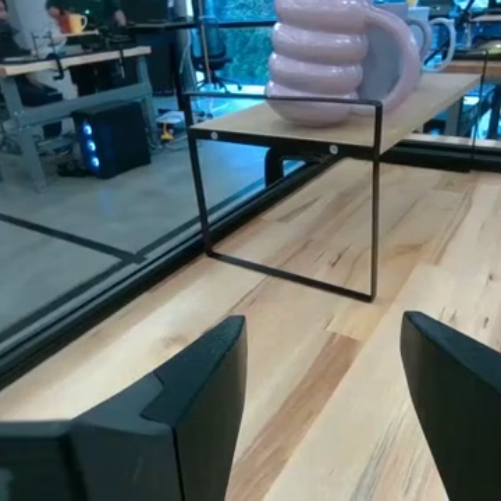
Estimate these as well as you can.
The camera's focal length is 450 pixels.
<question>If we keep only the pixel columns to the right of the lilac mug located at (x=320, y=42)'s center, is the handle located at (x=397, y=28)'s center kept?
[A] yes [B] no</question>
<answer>A</answer>
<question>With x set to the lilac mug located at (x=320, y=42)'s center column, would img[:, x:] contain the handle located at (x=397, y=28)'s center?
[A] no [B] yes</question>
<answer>B</answer>
